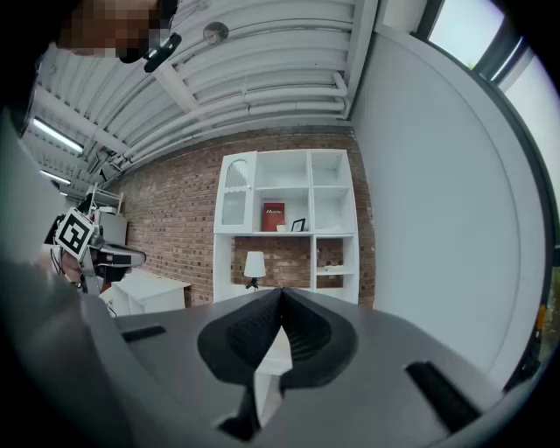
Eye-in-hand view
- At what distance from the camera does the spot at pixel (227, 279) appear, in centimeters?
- 103.6cm
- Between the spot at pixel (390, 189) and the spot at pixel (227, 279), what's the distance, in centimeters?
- 152.3cm
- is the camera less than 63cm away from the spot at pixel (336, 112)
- no
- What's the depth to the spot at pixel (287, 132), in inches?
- 54.7in
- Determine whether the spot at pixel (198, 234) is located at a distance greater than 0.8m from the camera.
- yes
